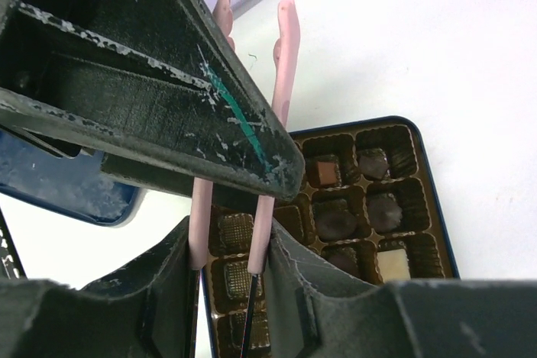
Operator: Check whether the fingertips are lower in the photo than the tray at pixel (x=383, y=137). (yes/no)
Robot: yes
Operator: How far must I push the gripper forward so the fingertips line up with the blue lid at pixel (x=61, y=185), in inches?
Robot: 5.1 inches
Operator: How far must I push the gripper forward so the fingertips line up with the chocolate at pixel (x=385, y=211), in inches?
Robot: 3.0 inches
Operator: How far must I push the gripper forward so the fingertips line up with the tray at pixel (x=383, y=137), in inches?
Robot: 4.8 inches
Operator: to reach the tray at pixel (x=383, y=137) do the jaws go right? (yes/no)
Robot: yes
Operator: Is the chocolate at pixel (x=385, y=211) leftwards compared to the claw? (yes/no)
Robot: no
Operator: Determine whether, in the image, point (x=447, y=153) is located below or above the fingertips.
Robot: above
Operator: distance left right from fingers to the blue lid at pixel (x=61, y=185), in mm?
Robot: 173 millimeters to the left
